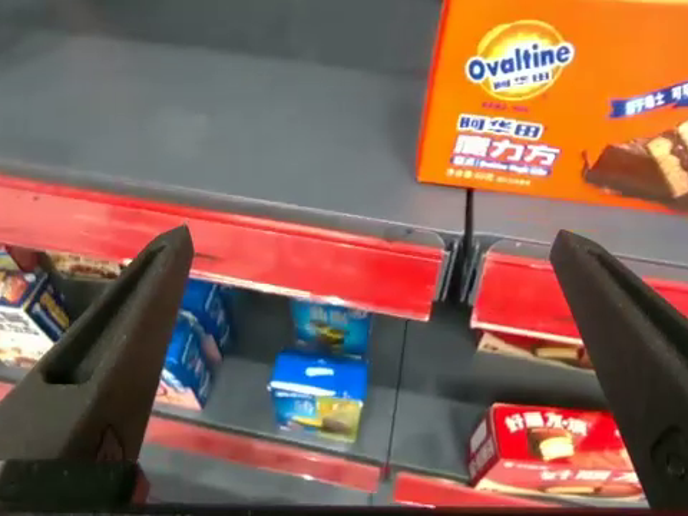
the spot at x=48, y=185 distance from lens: 256 mm.
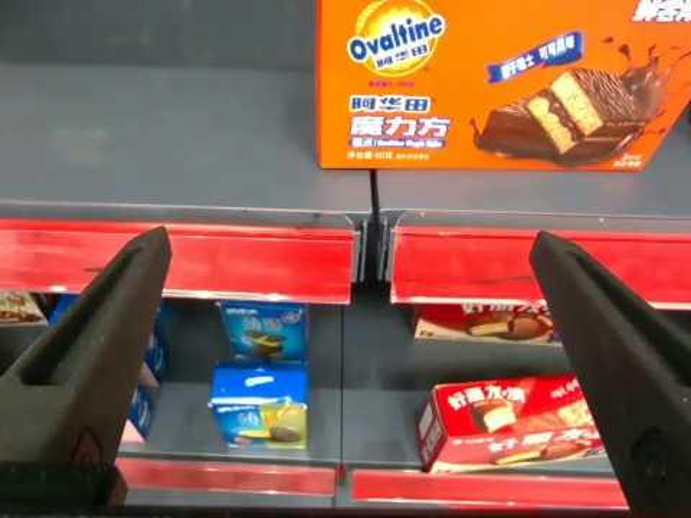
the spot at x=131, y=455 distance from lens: 530 mm.
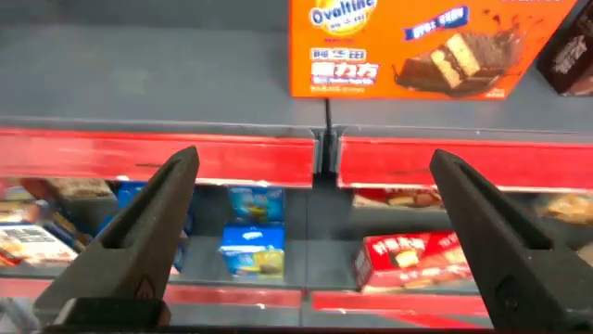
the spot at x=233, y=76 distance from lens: 267 mm.
